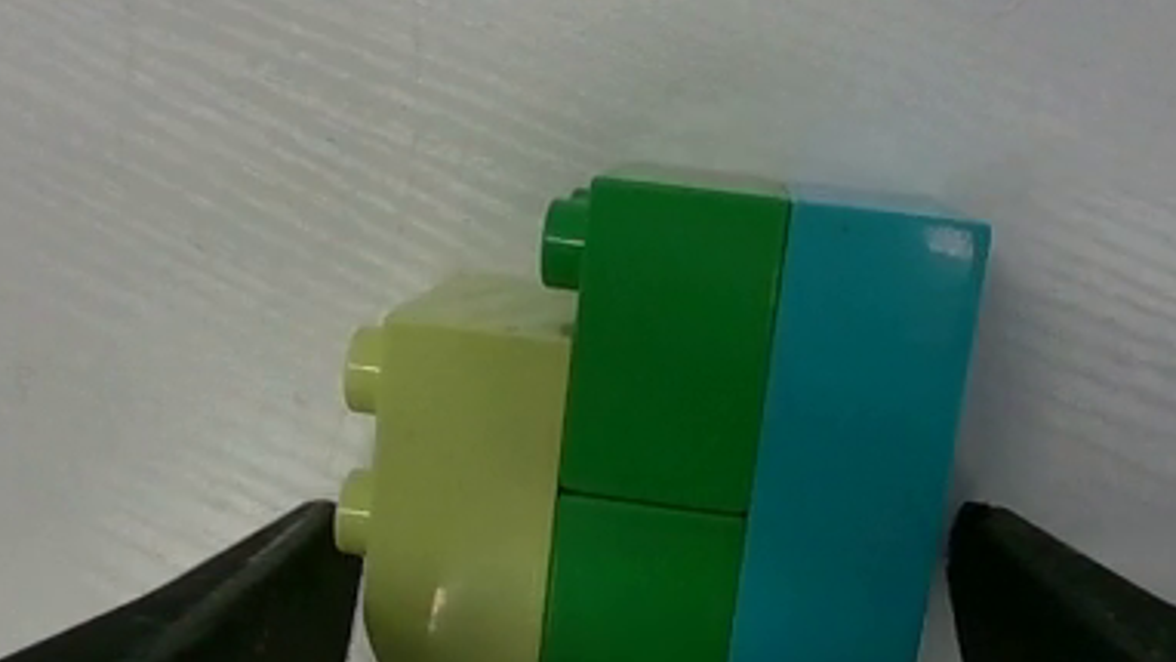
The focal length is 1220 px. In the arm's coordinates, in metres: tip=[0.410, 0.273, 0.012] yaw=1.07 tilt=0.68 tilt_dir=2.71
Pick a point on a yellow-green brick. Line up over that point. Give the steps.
Yellow-green brick: pixel (463, 374)
Spot straight below the gripper: (648, 531)
Gap right in the image ~ -0.017 m
Gap up in the image ~ 0.024 m
Image right, in the arm's axes = (cos(yaw), sin(yaw)) = (cos(1.07), sin(1.07)) = (0.480, 0.877)
Image up, in the arm's axes = (-sin(yaw), cos(yaw)) = (-0.877, 0.480)
Move = gap right * image right + gap up * image up = -0.017 * (0.480, 0.877) + 0.024 * (-0.877, 0.480) = (-0.029, -0.003) m
Target = tip + move = (0.410, 0.273) + (-0.029, -0.003) = (0.381, 0.270) m
Distance to move = sqrt((-0.029)**2 + (-0.003)**2) = 0.029 m
Lined up already (within 0.02 m)? 0.029 >= 0.02, so no
